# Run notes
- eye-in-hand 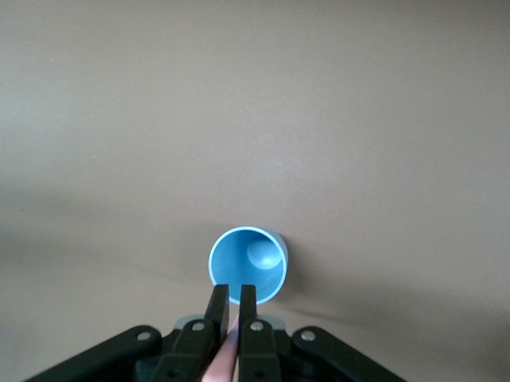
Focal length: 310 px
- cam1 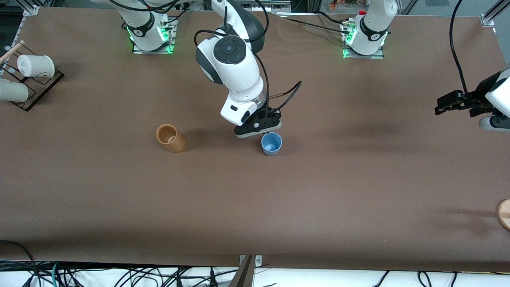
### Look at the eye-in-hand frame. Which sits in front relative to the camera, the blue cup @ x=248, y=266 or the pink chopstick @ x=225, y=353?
The pink chopstick.

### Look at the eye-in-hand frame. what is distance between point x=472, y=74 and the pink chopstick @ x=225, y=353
It's about 414 mm.

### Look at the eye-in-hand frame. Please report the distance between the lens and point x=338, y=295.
It's 385 mm away.

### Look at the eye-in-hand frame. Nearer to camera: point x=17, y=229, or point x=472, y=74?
Point x=472, y=74 is closer.

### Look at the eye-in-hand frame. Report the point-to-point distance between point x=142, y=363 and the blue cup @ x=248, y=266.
Straight line: 296 mm.

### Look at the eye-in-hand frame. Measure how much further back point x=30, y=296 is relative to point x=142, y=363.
I'd say 372 mm.

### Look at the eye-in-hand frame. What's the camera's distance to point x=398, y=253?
It's 372 mm away.

